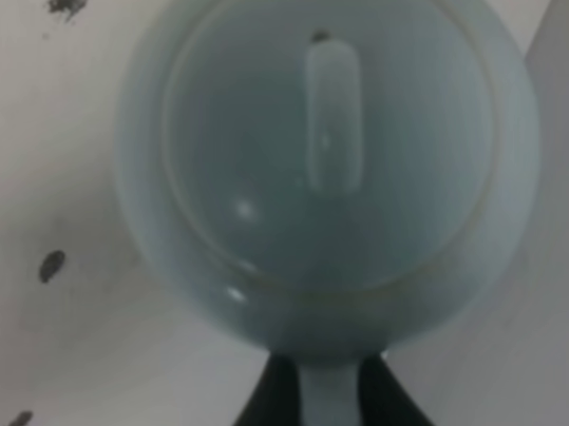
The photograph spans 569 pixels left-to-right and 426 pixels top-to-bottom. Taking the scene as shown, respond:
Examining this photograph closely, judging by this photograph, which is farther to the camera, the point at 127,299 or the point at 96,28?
the point at 127,299

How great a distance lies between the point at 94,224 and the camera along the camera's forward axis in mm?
211

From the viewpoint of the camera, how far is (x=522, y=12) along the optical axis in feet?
0.864

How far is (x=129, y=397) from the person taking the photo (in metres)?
0.274

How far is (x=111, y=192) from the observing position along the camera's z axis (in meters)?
0.208

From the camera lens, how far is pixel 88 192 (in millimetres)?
203

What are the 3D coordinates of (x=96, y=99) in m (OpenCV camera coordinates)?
(-0.054, -0.032, 0.186)

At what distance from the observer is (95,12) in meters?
0.172

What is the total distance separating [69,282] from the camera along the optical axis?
0.721 ft

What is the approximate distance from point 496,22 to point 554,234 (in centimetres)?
12.5

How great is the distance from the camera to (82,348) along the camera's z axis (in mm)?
242

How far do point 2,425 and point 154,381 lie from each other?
0.060 m

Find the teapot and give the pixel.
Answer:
(327, 160)

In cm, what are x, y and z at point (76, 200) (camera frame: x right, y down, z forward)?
(-6.5, -0.4, 20.3)

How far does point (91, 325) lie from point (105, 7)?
11.7 centimetres

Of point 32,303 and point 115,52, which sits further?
point 32,303

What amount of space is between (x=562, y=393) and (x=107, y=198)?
0.839 ft

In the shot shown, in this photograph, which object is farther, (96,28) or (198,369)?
(198,369)
